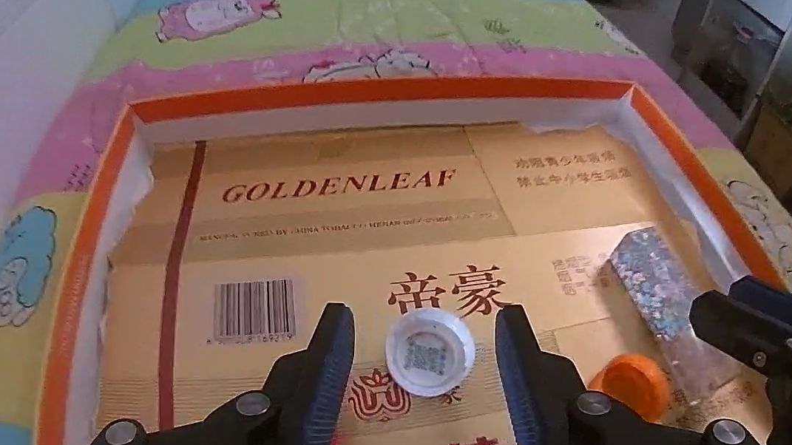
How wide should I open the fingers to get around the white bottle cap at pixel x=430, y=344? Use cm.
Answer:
3.1
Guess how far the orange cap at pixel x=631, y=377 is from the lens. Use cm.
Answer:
15.6
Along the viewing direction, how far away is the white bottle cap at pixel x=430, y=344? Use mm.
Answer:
156
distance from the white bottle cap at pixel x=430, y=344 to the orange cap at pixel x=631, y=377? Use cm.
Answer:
8.1
